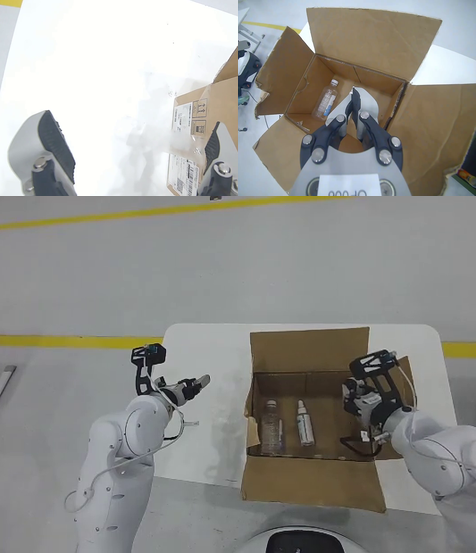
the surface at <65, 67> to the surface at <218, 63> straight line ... 41.7 cm
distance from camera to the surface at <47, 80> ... 39.9 cm
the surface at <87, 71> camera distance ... 40.8 cm
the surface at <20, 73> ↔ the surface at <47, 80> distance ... 6.5 cm
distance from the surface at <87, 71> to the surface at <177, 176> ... 32.7 cm
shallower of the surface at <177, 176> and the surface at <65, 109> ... the surface at <177, 176>
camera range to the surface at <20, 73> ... 39.7 cm
